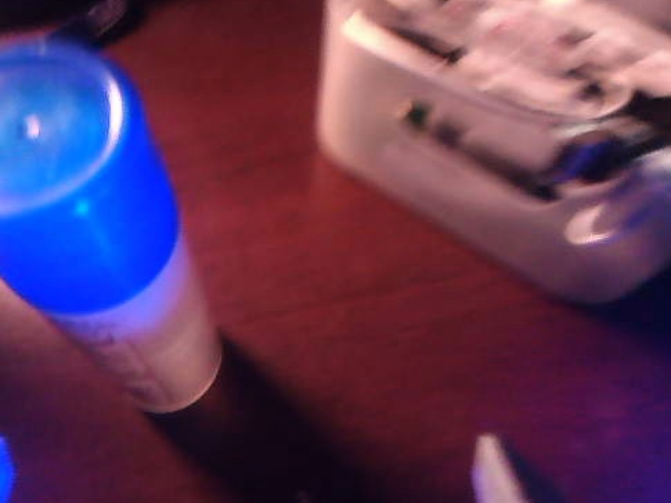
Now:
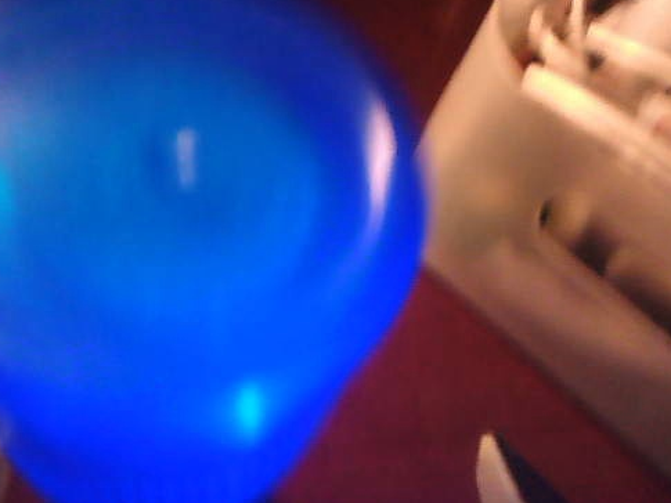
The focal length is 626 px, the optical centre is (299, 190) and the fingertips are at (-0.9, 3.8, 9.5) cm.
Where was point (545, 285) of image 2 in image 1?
[425, 168]
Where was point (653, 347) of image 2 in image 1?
[503, 194]
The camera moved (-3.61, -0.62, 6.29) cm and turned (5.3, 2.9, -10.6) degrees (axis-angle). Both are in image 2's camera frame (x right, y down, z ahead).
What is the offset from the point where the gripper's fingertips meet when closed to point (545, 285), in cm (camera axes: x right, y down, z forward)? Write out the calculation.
In image 1: (425, 168)
Lens distortion: small
Without the rotation = (425, 168) rotated by (-5.3, -2.9, 10.6) degrees = (389, 246)
Parallax in x = 389 - 545 = -156 px
Pixels from centre = 389 - 299 = 90 px
Depth = (focal length × move right - pixels from centre × move ahead) / parallax = (626 × (-3.61) - 90 × 6.29) / (-156) = (-2259.86 - 566.1) / (-156) = -2825.96 / (-156) = 18.1 cm
Right of the camera = (x - centre x) × depth / focal length = (545 - 299) × 18.1 / 626 = 7.1 cm
Down from the camera = (y - centre y) × depth / focal length = (285 - 190) × 18.1 / 626 = 2.7 cm
Offset = (right, down, depth) - fingertips = (7.1, 2.7, 18.1) - (-0.9, 3.8, 9.5) = (8.0, -1.1, 8.6) cm
Between the fingers? no
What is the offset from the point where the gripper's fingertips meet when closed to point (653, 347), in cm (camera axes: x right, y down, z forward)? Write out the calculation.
In image 1: (503, 194)
Lens distortion: small
Without the rotation = (503, 194) rotated by (-5.3, -2.9, 10.6) degrees = (461, 286)
Parallax in x = 461 - 653 = -192 px
Pixels from centre = 461 - 299 = 162 px
Depth = (focal length × move right - pixels from centre × move ahead) / parallax = (626 × (-3.61) - 162 × 6.29) / (-192) = (-2259.86 - 1018.98) / (-192) = -3278.84 / (-192) = 17.1 cm
Right of the camera = (x - centre x) × depth / focal length = (653 - 299) × 17.1 / 626 = 9.7 cm
Down from the camera = (y - centre y) × depth / focal length = (347 - 190) × 17.1 / 626 = 4.3 cm
Offset = (right, down, depth) - fingertips = (9.7, 4.3, 17.1) - (-0.9, 3.8, 9.5) = (10.6, 0.5, 7.6) cm
Between the fingers? no
